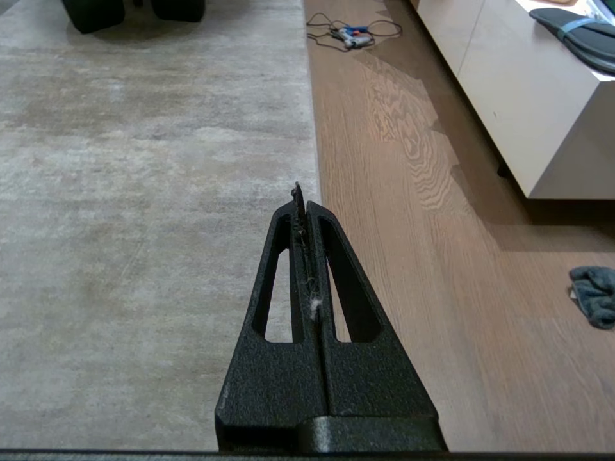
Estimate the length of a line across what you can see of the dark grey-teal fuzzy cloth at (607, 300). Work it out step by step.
Physical size ≈ 13.0 cm
Edge pixels: (607, 267), (607, 328)
Size in the image = 328 - 267 = 61 px
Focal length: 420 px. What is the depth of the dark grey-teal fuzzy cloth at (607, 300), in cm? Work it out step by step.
Depth = focal length * physical size / size in the image = 420 * 13.0 / 61 = 89.5 cm
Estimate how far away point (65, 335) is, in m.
0.85
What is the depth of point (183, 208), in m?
1.09
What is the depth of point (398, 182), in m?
1.17
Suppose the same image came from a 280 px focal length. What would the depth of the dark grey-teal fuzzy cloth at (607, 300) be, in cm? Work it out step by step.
Depth = focal length * physical size / size in the image = 280 * 13.0 / 61 = 59.7 cm
